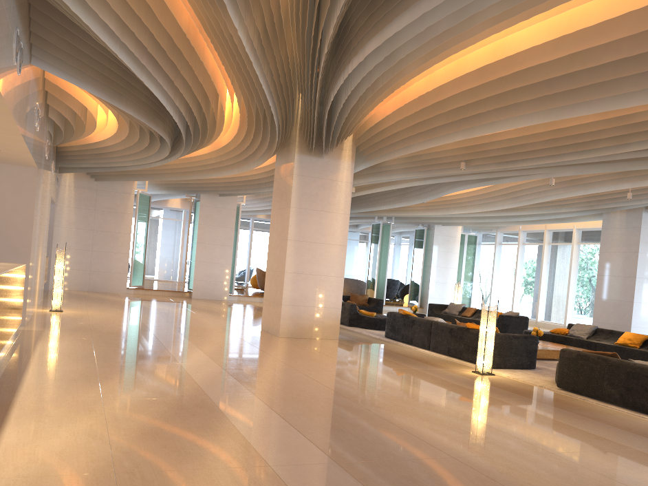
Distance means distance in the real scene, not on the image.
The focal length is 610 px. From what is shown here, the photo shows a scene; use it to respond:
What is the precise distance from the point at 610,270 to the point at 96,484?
49.9 feet

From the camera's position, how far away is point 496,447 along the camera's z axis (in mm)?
5049

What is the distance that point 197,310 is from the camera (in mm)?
16124

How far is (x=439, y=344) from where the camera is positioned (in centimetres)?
1112

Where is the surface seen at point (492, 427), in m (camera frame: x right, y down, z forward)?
(1.63, 1.78, 5.75)

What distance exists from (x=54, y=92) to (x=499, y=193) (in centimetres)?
1086

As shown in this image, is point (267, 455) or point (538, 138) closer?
point (267, 455)

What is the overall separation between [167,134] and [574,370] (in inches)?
316

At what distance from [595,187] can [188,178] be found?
10361 mm

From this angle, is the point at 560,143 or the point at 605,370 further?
the point at 560,143

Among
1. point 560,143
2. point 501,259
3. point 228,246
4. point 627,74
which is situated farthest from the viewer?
point 501,259

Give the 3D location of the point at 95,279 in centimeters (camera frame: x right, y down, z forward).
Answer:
(-731, 117, 1967)

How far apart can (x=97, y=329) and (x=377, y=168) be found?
6879 millimetres

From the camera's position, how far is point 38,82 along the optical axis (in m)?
8.91

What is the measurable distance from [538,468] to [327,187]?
8.11 meters

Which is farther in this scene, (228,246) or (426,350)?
(228,246)

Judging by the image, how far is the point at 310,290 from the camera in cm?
1186

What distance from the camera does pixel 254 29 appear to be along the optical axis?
628 cm

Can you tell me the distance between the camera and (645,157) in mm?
9827

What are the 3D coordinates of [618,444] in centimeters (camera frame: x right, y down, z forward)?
(274, 187, 552)

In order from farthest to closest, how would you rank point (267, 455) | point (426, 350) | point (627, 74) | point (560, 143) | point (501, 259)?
point (501, 259) → point (426, 350) → point (560, 143) → point (627, 74) → point (267, 455)

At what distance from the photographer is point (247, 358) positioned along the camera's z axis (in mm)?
8720

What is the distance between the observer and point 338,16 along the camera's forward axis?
551cm
